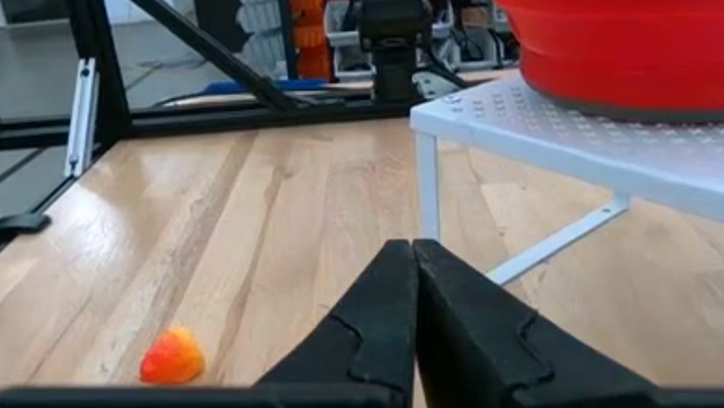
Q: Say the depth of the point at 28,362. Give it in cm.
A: About 37.7 centimetres from the camera.
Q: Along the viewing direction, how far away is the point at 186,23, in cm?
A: The camera is 70.7 centimetres from the point at 186,23.
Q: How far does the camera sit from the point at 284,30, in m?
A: Close to 2.948 metres.
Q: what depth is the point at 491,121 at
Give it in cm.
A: Roughly 29.7 centimetres from the viewpoint.
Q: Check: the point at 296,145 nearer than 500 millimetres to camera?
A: nope
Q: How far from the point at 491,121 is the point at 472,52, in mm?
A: I'd say 2355 millimetres.
